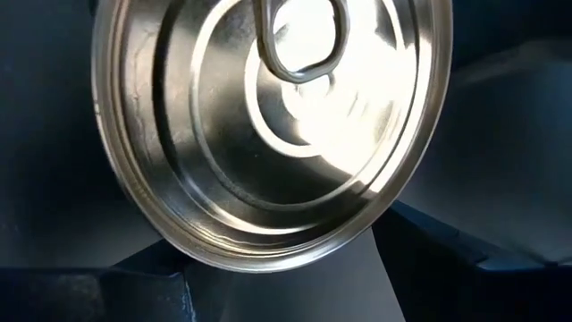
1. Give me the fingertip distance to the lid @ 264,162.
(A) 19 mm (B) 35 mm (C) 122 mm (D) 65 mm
B
